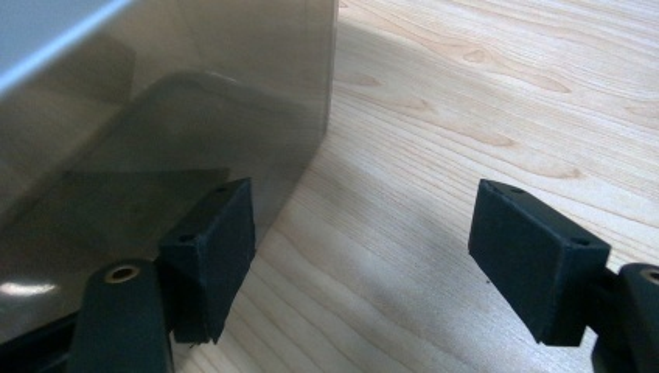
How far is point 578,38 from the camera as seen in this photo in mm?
223

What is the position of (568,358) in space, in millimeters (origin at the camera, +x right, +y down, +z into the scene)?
(85, 62, 120)

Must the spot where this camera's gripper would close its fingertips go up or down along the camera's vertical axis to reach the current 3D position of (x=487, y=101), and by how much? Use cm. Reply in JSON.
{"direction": "up", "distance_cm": 5.5}

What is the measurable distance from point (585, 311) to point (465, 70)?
175 mm

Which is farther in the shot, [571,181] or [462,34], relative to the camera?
[462,34]

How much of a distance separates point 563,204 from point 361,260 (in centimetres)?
9.8

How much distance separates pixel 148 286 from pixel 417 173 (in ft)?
0.44

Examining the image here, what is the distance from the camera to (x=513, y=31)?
230mm

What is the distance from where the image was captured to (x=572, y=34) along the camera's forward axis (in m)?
0.23

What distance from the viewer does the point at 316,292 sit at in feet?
0.45

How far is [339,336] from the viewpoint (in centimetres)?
12.9

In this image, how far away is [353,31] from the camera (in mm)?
237

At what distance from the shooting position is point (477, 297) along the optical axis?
135 mm

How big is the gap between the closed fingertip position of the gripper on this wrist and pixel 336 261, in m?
0.04

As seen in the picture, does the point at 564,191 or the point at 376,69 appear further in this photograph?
the point at 376,69

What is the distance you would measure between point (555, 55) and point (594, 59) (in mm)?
22

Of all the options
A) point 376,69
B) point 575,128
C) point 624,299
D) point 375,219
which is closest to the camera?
point 624,299

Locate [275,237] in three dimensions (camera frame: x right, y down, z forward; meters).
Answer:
(-0.024, 0.023, 0.153)

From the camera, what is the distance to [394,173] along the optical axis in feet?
0.56

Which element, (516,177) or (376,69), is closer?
(516,177)

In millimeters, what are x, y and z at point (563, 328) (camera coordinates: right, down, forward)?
(50, 30, 71)

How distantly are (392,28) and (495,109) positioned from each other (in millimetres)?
96

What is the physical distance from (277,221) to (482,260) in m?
0.09

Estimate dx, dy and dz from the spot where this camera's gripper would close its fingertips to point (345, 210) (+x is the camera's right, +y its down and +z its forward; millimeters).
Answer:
(-1, 5, 47)

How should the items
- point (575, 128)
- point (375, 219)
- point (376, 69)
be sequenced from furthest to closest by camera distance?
1. point (376, 69)
2. point (575, 128)
3. point (375, 219)

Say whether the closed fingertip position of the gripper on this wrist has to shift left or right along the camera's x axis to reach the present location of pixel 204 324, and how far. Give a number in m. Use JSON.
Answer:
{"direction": "left", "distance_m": 0.035}

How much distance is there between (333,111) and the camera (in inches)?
7.70
